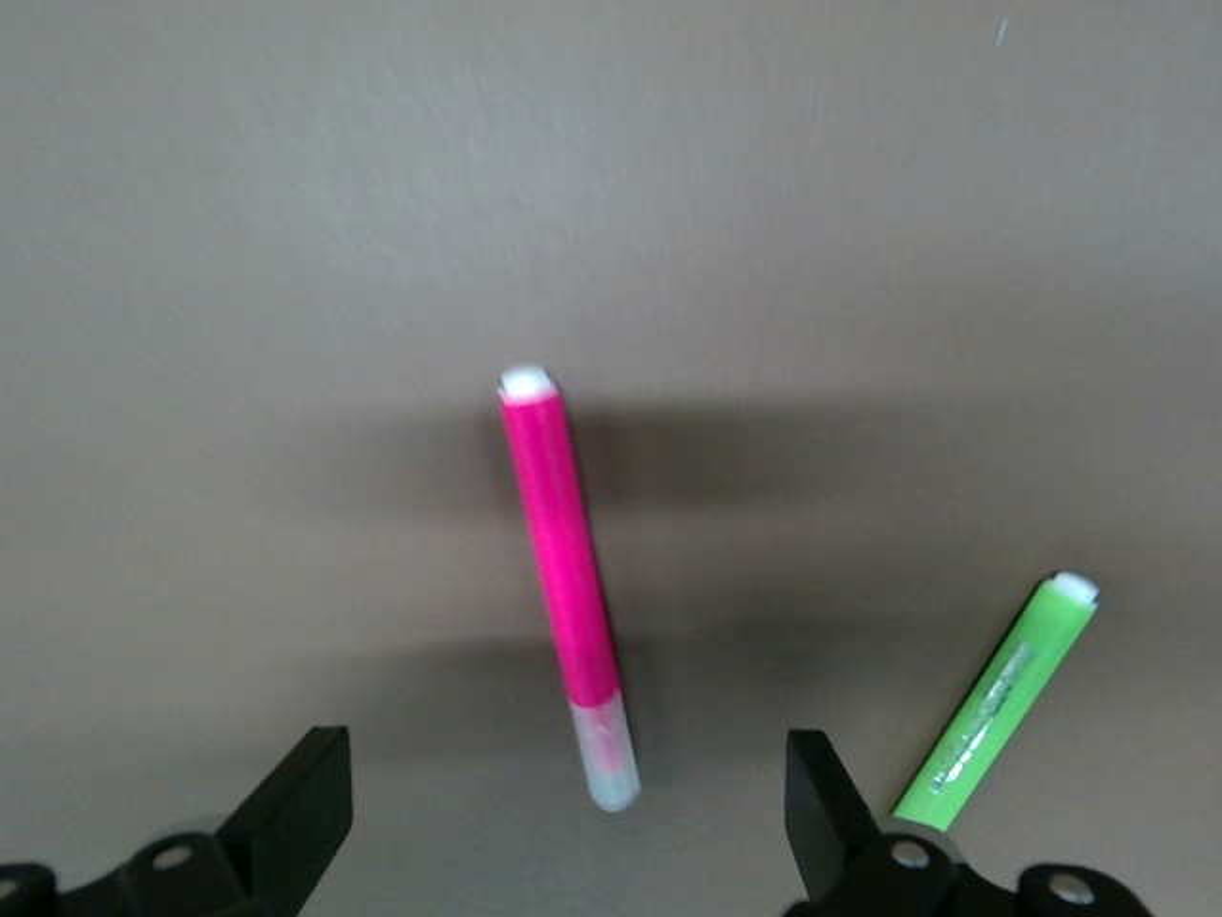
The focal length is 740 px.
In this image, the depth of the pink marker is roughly 207 millimeters.
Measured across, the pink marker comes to 16 millimeters.
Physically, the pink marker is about 138 millimeters in length.
